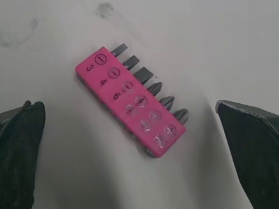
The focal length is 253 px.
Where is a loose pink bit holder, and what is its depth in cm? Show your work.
Pixel: (129, 100)
Edges: (95, 52), (174, 141)
Size in pixels = √((174 − 95)² + (141 − 52)²) = 119 px
Actual size ≈ 4.8 cm
Distance from the camera = focal length × actual size ÷ size in pixels = 253 × 4.8 ÷ 119 = 10.2 cm
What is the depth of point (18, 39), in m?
0.117
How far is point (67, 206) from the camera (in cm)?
9.3
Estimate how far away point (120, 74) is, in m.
0.104
